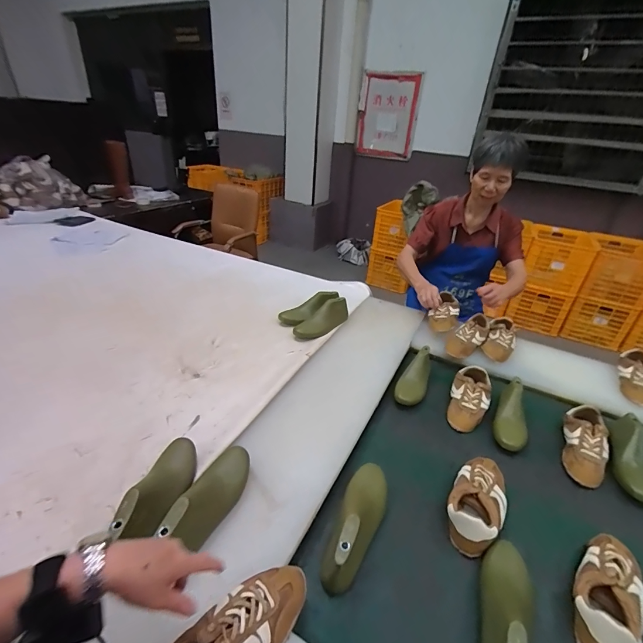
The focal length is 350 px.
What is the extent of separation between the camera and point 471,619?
21.58 inches

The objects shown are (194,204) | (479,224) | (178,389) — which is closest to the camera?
(178,389)

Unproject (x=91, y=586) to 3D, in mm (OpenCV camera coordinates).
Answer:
(-221, 255, 333)

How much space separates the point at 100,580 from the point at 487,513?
0.626 metres

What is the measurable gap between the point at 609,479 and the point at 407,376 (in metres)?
0.504

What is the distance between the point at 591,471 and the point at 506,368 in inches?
14.26

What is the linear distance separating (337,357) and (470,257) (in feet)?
2.816

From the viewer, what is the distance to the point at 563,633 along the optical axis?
1.799ft

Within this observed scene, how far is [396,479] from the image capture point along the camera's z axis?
2.442 ft

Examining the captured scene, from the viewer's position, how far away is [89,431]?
762mm

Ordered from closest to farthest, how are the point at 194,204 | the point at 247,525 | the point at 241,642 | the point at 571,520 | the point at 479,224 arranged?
the point at 241,642 → the point at 247,525 → the point at 571,520 → the point at 479,224 → the point at 194,204

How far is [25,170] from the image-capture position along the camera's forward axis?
1856mm

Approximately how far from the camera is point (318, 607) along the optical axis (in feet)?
1.796

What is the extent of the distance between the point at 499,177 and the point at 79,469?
1540mm

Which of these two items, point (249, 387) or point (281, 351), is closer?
point (249, 387)

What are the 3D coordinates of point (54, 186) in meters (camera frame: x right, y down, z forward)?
(-1.530, -0.774, 1.990)

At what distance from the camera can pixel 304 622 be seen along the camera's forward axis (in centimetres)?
52.6

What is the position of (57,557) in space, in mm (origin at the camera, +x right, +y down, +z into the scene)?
(-267, 239, 351)

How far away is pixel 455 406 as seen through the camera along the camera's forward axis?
942mm

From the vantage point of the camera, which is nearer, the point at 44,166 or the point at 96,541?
the point at 96,541

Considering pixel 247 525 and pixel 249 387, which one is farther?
pixel 249 387

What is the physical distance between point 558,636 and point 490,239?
1.285 metres

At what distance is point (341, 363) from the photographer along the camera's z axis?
3.232 feet
